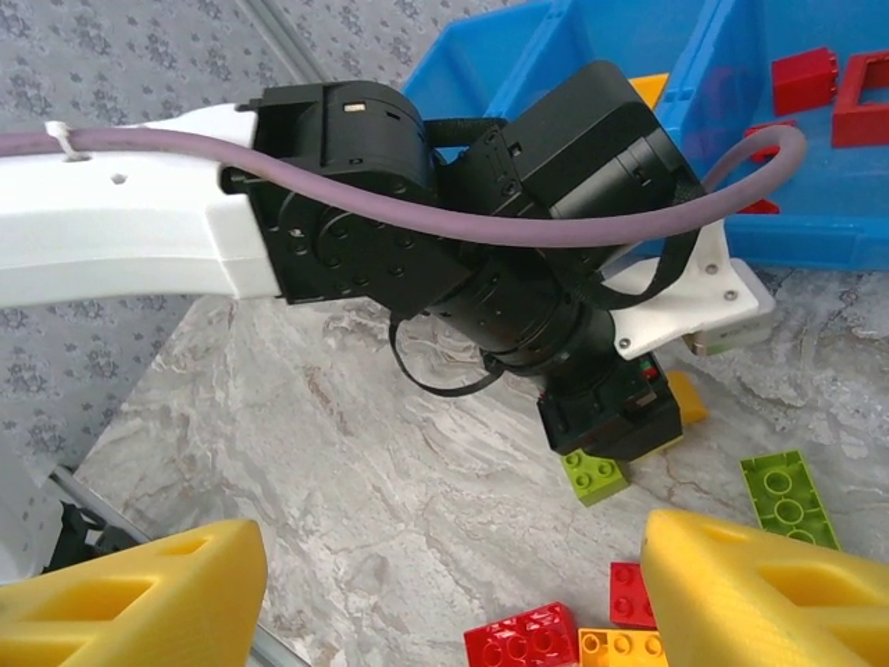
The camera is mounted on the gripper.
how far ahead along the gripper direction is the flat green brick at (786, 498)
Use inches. Roughly 6.1 in ahead of the tips.
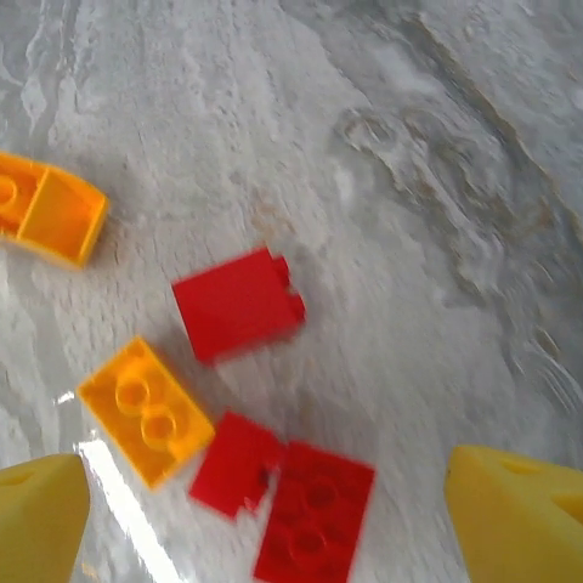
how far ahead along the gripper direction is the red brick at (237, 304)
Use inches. Roughly 3.3 in ahead of the tips.
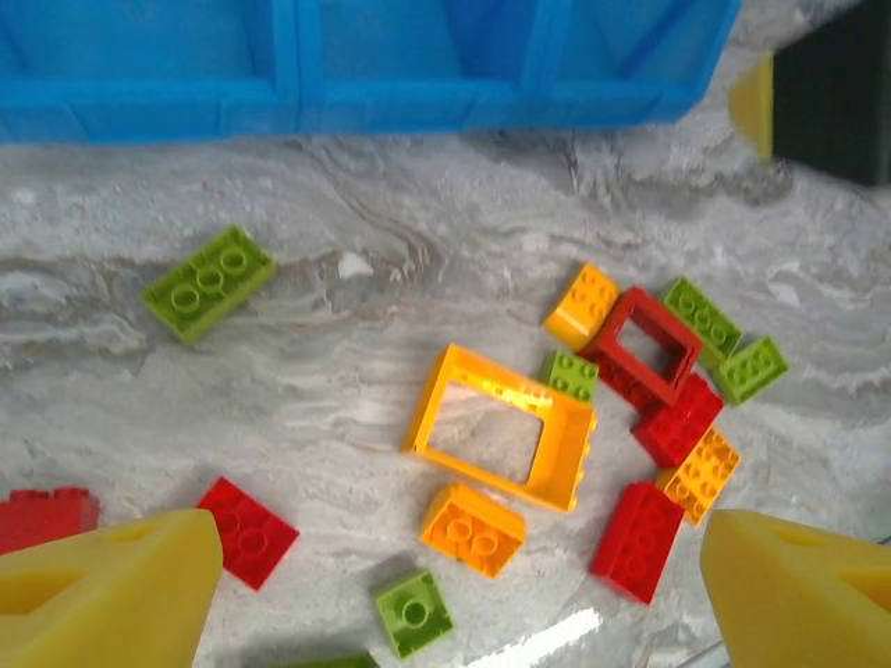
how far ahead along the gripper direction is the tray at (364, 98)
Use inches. Roughly 10.8 in ahead of the tips.
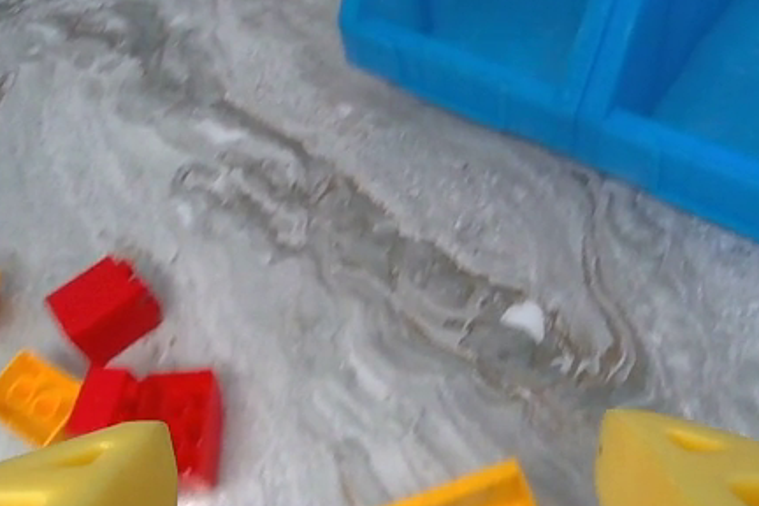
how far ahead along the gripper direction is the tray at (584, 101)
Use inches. Roughly 9.3 in ahead of the tips.
